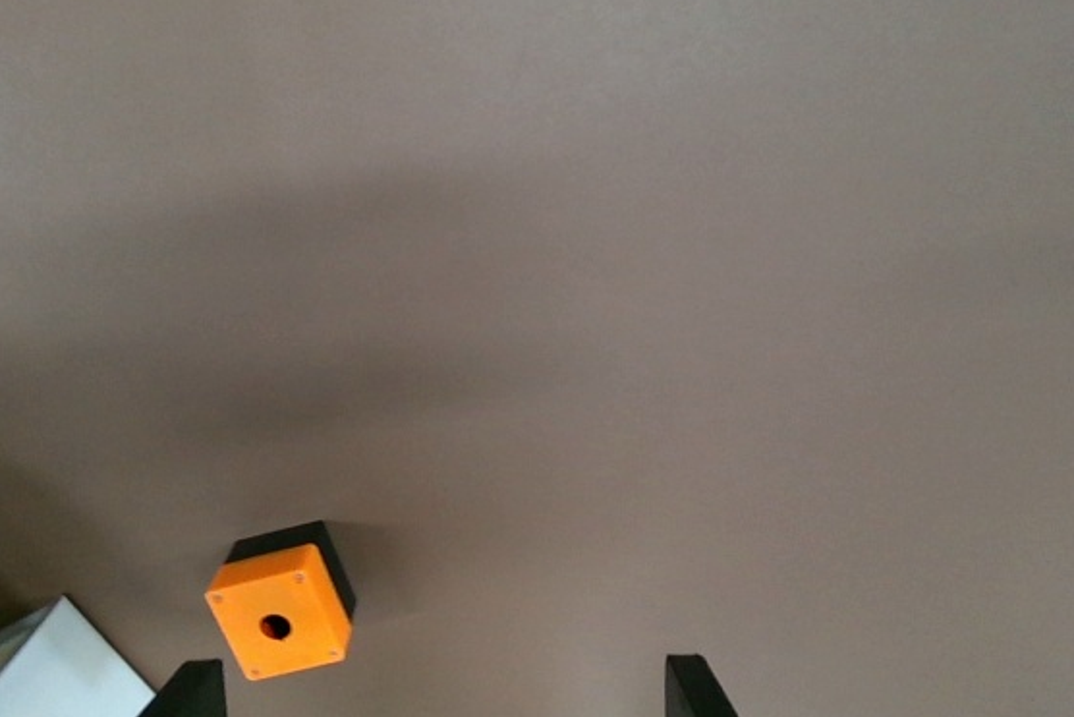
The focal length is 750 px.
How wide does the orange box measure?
Approximately 0.094m.
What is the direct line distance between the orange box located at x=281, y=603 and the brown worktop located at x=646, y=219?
Approximately 0.346m.
